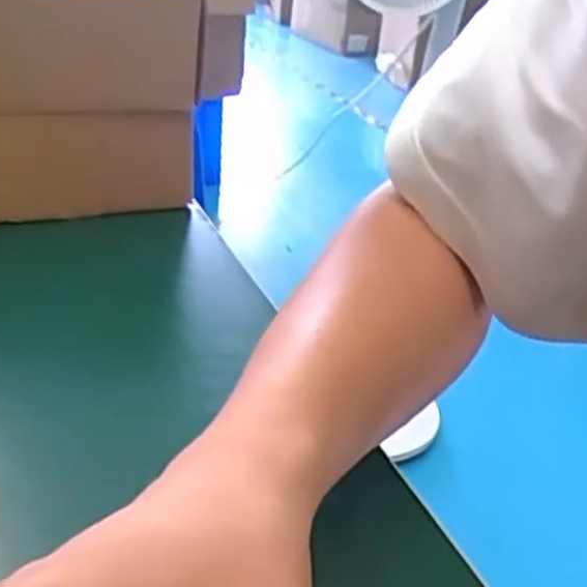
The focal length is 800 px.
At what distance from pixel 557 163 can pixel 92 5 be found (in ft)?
1.079

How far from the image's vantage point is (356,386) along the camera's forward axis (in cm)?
25.8

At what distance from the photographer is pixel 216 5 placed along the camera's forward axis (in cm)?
275.6

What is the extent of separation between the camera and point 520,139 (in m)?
0.291

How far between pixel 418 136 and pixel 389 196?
1.24 inches

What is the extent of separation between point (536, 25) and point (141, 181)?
33.1cm

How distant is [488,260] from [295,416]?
0.135 m

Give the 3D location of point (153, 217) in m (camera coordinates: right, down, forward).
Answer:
(-0.101, -0.052, 0.583)

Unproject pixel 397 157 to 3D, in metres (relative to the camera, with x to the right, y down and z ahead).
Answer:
(0.041, -0.053, 0.345)

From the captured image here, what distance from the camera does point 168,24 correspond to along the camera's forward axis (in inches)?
20.59

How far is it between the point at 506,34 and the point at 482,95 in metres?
0.020

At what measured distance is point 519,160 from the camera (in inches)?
11.44

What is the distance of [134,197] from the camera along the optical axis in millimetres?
568

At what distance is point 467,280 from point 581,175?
78 mm

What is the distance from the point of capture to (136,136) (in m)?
0.539

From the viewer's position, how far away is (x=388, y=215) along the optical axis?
350 millimetres

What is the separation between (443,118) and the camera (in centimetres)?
32.4

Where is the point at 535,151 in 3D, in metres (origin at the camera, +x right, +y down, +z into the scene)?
(0.079, -0.045, 0.285)
